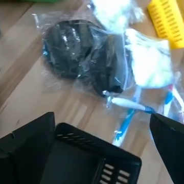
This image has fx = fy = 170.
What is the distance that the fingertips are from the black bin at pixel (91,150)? 10.9 cm
